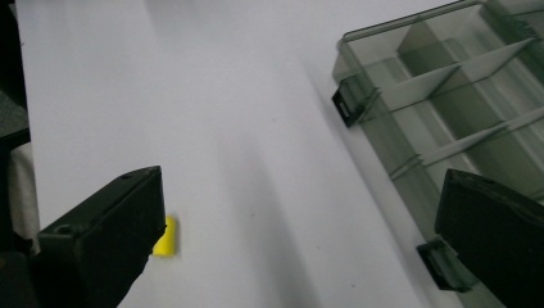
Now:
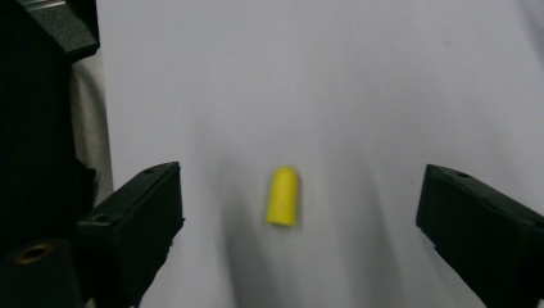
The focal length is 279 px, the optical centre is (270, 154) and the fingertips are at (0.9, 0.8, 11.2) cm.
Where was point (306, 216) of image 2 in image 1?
[183, 248]
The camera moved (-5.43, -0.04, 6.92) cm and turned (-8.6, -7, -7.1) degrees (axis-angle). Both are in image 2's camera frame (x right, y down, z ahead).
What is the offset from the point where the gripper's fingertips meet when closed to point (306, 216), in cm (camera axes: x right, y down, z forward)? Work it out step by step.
Same point in image 1: (183, 248)
Lens distortion: small
With the camera's turn undone = (183, 248) rotated by (8.6, 7, 7.1) degrees = (214, 193)
Parallax in x = 214 - 306 = -92 px
Pixels from centre = 214 - 270 = -56 px
Depth = (focal length × move right - pixels from centre × move ahead) / parallax = (279 × (-5.43) - (-56) × 6.92) / (-92) = (-1514.97 - (-387.52)) / (-92) = -1127.45 / (-92) = 12.3 cm
Right of the camera = (x - centre x) × depth / focal length = (306 - 270) × 12.3 / 279 = 1.6 cm
Down from the camera = (y - centre y) × depth / focal length = (216 - 154) × 12.3 / 279 = 2.7 cm
Offset = (right, down, depth) - fingertips = (1.6, 2.7, 12.3) - (0.9, 0.8, 11.2) = (0.7, 1.9, 1.1) cm
Between the fingers? no
